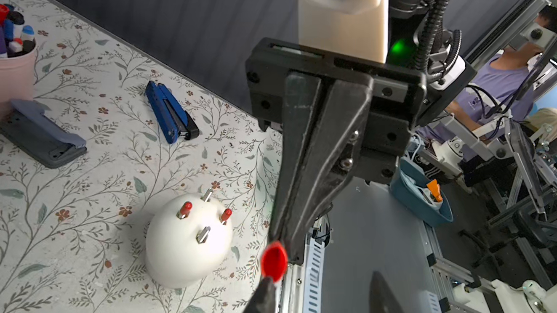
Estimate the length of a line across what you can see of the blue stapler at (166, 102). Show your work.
True size ≈ 13.6 cm
Edges: (157, 83), (184, 138)
Size in pixels = sqrt((184 - 157)^2 + (138 - 83)^2) = 61 px
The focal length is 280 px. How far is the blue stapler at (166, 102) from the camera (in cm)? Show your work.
Distance from the camera = focal length * true size / size in pixels = 280 * 13.6 / 61 = 62.4 cm
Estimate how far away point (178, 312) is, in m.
0.411
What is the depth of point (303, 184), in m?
0.128
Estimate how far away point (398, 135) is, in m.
0.163
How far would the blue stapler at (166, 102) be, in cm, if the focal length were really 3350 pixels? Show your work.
Distance from the camera = focal length * true size / size in pixels = 3350 * 13.6 / 61 = 746.9 cm
